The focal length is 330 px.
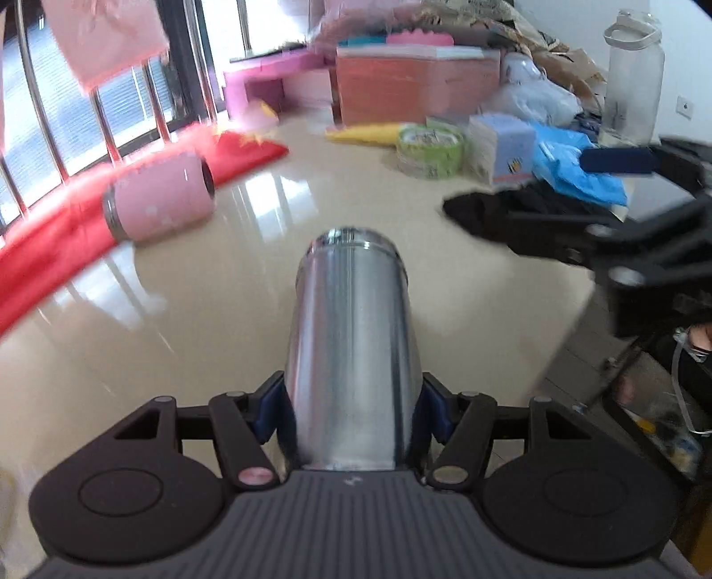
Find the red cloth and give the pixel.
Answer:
[40, 250]

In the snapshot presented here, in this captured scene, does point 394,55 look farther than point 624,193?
Yes

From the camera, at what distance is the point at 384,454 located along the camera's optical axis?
9.2cm

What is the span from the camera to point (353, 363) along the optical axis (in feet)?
0.36

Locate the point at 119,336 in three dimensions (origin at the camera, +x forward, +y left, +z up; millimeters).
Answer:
(218, 192, -33)

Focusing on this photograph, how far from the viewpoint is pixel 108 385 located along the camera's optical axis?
18.6cm

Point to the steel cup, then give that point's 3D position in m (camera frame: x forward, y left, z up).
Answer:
(352, 339), at (0.117, 0.001, -0.015)

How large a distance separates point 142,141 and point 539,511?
90.5 centimetres

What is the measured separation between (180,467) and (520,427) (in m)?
0.09

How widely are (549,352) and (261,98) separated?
68.7cm

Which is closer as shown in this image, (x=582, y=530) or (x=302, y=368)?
(x=582, y=530)

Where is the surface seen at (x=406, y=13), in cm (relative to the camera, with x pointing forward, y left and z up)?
(40.2, -8.6, 47.6)

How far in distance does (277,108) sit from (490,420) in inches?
28.36

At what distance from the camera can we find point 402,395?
10.7 centimetres

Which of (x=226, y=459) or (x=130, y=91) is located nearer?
(x=226, y=459)

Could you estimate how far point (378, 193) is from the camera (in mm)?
328

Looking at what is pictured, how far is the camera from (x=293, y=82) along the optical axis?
1.881 ft

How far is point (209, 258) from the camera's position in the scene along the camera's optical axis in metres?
0.28

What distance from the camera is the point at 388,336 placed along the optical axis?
120 millimetres

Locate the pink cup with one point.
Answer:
[158,203]
